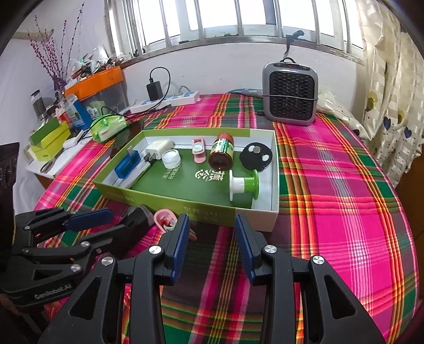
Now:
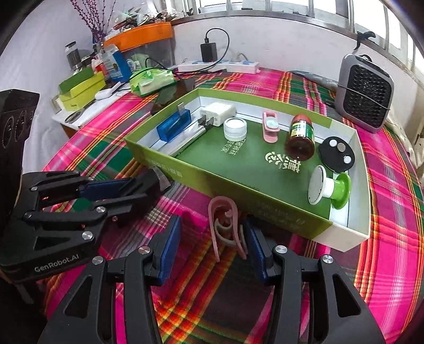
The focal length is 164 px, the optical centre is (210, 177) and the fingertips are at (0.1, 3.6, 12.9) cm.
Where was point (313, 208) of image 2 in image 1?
[234, 203]
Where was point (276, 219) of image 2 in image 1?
[205, 217]
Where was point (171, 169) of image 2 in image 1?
[127, 197]
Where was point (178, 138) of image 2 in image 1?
[131, 174]
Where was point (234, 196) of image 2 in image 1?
[172, 208]
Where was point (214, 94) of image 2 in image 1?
[156, 133]
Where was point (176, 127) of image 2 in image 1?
[129, 166]
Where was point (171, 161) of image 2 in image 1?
[127, 192]
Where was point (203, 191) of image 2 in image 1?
[151, 208]
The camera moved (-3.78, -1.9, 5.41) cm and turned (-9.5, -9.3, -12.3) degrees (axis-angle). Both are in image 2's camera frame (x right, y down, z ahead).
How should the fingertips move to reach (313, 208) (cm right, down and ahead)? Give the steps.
Same point in image 1: (234, 203)
Lens distortion: too large to triangulate
Estimated depth ≈ 12.2 cm
Right of the camera ≈ 9.0 cm
Down from the camera ≈ 2.7 cm
From the fingertips = (right, down, depth) - fingertips = (9.0, 2.7, 12.2) - (0.1, 3.6, 12.9) = (8.9, -0.9, -0.7) cm
Between the fingers? no
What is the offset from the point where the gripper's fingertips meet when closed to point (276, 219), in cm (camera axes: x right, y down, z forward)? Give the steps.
Same point in image 1: (205, 217)
Lens distortion: too large to triangulate
Estimated depth ≈ 11.1 cm
Right of the camera ≈ 4.9 cm
Down from the camera ≈ 3.1 cm
From the fingertips = (right, down, depth) - fingertips = (4.9, 3.1, 11.1) - (0.1, 3.6, 12.9) = (4.8, -0.5, -1.8) cm
Between the fingers? maybe
